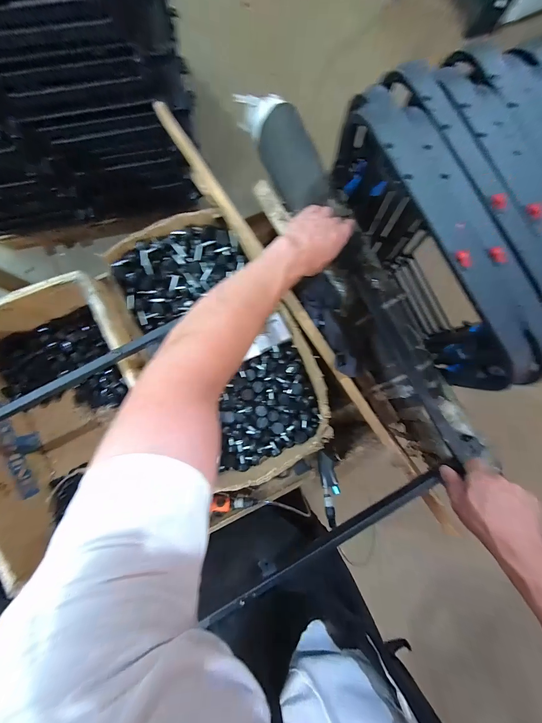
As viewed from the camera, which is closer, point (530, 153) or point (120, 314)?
point (530, 153)

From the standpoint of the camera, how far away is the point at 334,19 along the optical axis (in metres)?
1.492

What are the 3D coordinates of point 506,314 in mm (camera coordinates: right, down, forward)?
(316, -62, 360)

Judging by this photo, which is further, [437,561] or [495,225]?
[437,561]

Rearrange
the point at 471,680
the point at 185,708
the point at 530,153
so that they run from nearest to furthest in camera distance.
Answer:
the point at 185,708 → the point at 530,153 → the point at 471,680

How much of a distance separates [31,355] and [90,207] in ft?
2.770

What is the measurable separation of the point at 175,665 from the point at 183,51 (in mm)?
2459

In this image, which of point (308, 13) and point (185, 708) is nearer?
point (185, 708)

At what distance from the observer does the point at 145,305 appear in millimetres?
621

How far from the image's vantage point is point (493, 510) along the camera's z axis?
15.19 inches

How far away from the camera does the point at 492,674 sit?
1180 millimetres

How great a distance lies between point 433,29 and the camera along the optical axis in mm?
1407

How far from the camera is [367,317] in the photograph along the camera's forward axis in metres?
0.546

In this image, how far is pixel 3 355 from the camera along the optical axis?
620mm

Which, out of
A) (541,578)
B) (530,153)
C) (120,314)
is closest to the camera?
(541,578)

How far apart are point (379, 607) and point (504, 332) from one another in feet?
6.384

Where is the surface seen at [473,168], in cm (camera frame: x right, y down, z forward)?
(29.0, -27.6, 38.5)

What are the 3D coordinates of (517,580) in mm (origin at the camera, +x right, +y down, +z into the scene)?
(312, 277, 340)

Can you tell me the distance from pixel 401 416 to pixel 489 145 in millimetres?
481

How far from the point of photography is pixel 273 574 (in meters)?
0.459

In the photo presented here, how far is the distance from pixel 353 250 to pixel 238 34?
2.007 m

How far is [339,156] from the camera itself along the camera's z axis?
1.584ft

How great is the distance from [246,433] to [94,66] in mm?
1101
